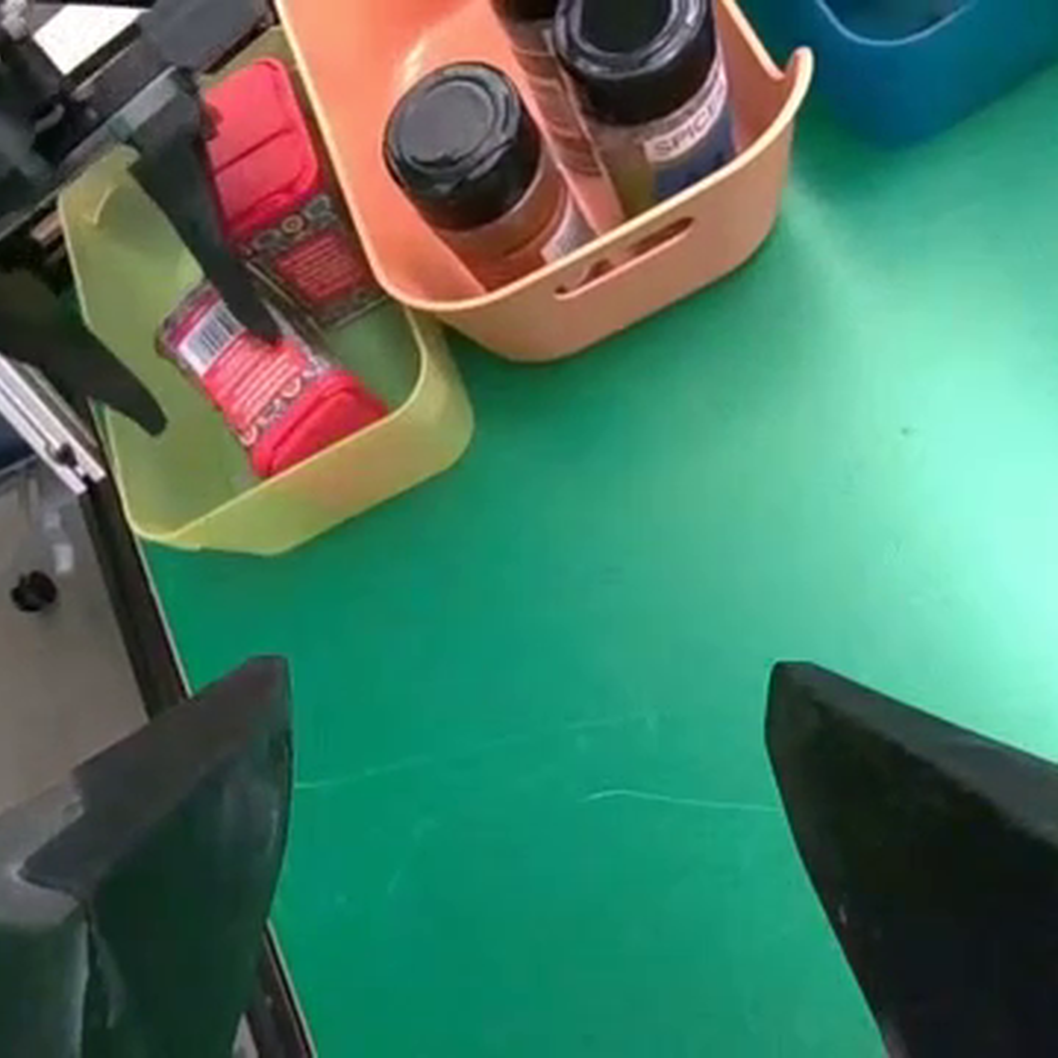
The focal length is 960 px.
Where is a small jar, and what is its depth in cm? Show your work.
Position in the image: (477, 174)
Opposite edges: (426, 75), (526, 271)
Span in pixels = √((526 - 426)² + (271 - 75)²) = 220 px
Real span ≈ 6.6 cm
Depth = focal length · real span / span in pixels = 960 · 6.6 / 220 = 28.8 cm
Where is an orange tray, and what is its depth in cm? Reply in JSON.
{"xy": [365, 45], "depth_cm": 39.8}
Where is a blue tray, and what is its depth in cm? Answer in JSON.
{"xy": [915, 57], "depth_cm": 28.7}
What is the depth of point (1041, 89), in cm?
32.1
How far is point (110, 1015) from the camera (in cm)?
6.0
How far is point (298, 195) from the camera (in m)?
0.334
